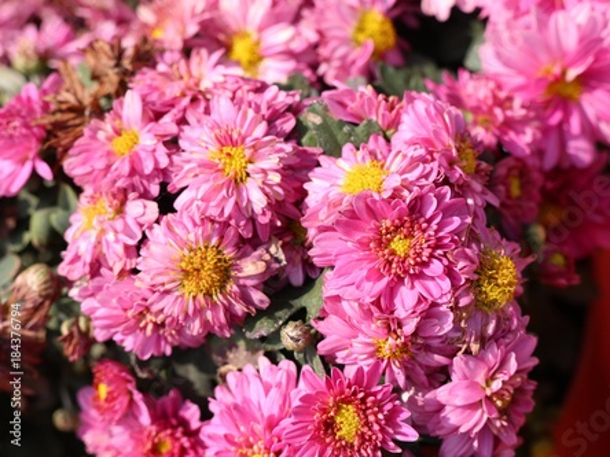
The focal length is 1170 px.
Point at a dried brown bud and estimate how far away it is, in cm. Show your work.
Location: (33, 295)
Edges: (22, 330), (44, 264)
Span in the image = sqrt((44 - 22)^2 + (330 - 264)^2) = 70 px
Actual span: about 2.7 cm
Depth = focal length * actual span / span in the image = 1170 * 2.7 / 70 = 45.1 cm
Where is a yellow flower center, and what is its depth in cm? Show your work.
Location: (495, 280)
Edges: (489, 310), (499, 254)
Span in the image = sqrt((499 - 489)^2 + (310 - 254)^2) = 57 px
Actual span: about 2.0 cm
Depth = focal length * actual span / span in the image = 1170 * 2.0 / 57 = 41.1 cm
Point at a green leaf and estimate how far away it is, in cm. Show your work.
Location: (326, 128)
Edges: (307, 109), (342, 146)
Span in the image = sqrt((342 - 307)^2 + (146 - 109)^2) = 51 px
Actual span: about 1.9 cm
Depth = focal length * actual span / span in the image = 1170 * 1.9 / 51 = 43.6 cm
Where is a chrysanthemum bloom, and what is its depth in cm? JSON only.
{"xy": [572, 77], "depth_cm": 46.7}
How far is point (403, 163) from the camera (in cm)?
39.9
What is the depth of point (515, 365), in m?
0.404
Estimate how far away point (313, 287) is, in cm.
41.9
